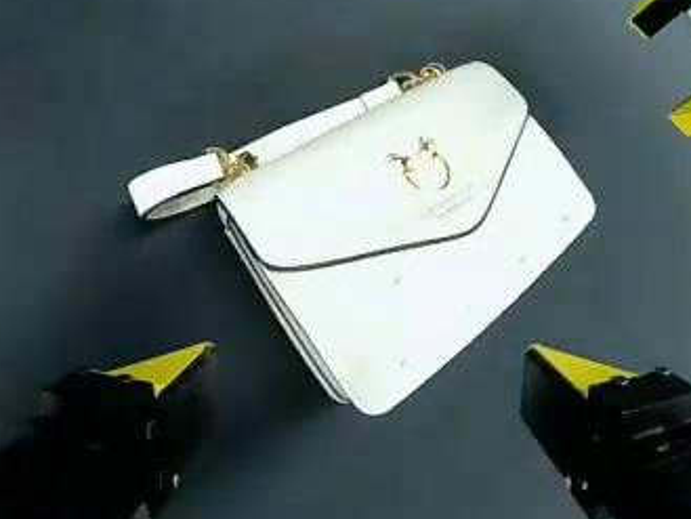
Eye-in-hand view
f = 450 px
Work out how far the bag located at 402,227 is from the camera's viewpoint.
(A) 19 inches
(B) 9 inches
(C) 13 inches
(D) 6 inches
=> (B)
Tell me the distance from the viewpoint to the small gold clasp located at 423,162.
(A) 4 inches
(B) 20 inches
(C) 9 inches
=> (C)
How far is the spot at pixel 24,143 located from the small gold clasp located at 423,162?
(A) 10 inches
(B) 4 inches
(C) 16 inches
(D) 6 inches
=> (A)
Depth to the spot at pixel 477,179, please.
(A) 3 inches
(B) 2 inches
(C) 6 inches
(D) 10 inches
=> (D)
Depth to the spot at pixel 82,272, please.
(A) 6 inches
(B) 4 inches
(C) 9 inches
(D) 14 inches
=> (C)
